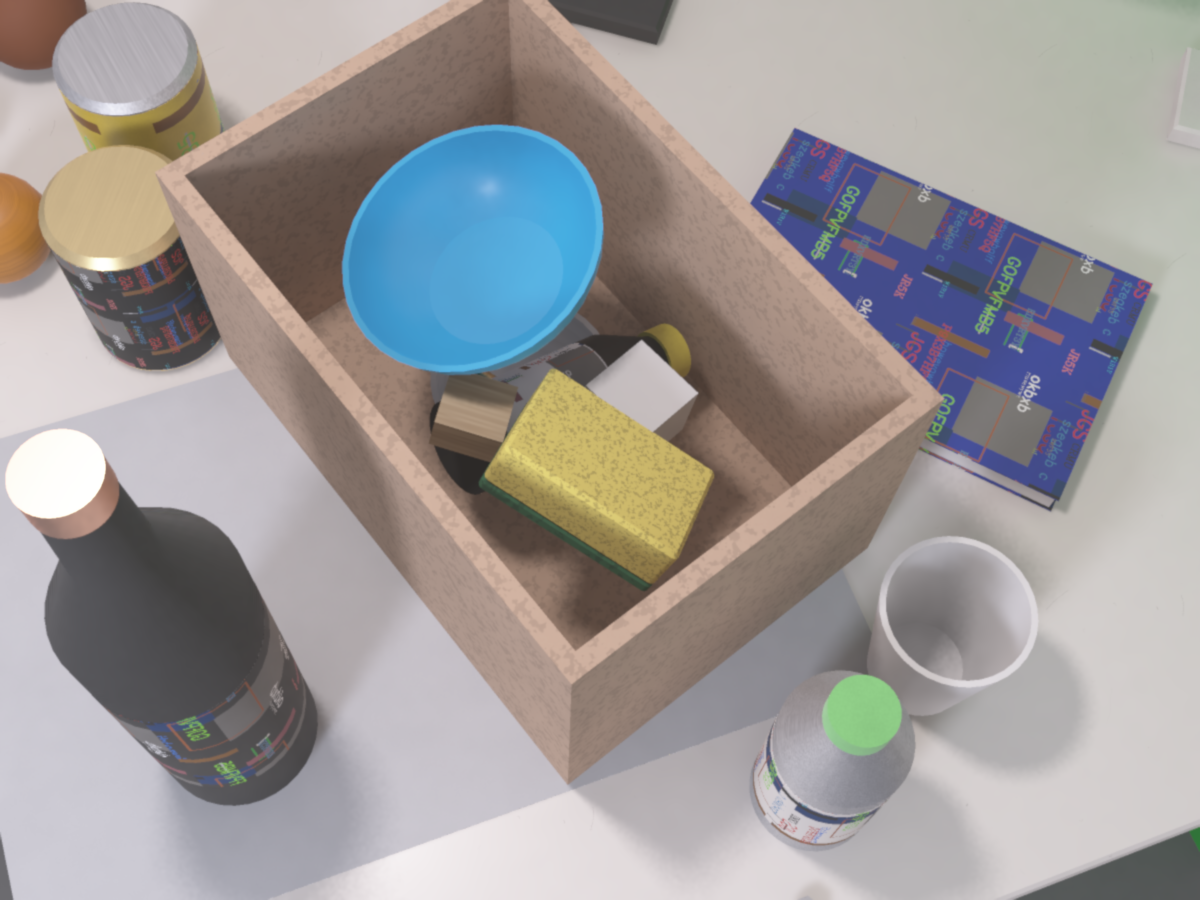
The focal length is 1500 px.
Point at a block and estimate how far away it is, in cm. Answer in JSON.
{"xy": [473, 415], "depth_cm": 66.9}
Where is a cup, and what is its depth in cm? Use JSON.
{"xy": [950, 623], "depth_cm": 75.2}
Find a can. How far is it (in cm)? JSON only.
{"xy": [136, 80], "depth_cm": 76.5}
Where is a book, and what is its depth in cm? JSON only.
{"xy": [964, 309], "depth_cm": 83.1}
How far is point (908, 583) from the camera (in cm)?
72.0
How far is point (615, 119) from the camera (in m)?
0.710
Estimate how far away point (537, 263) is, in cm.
69.8
